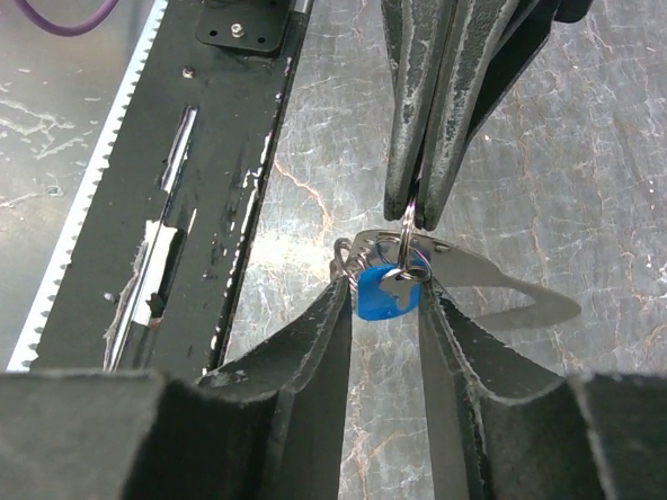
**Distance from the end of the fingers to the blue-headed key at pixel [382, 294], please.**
1.0 centimeters

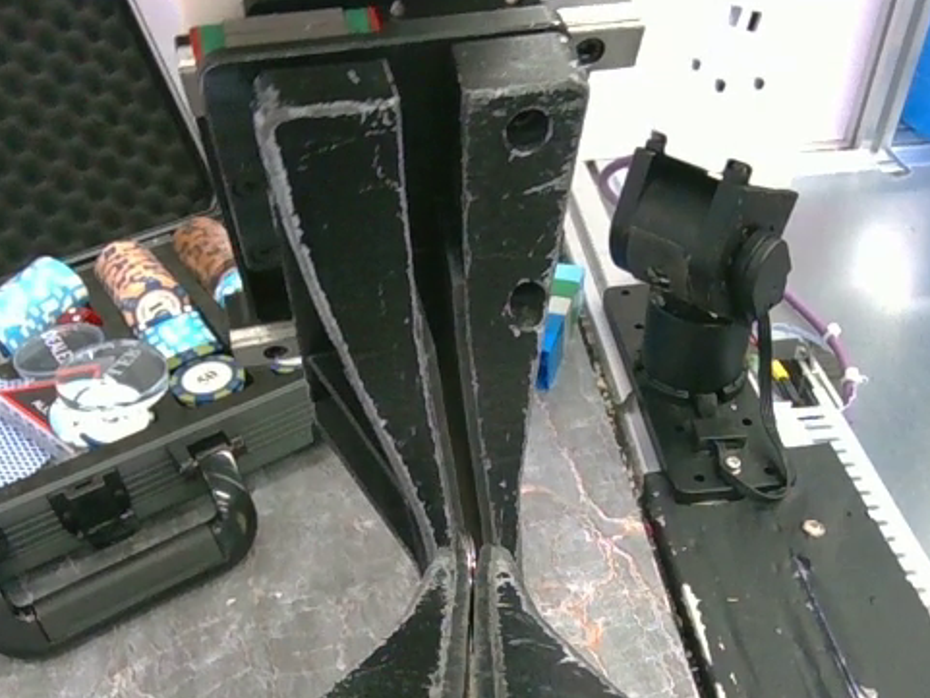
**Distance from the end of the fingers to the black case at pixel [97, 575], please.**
31.3 centimeters

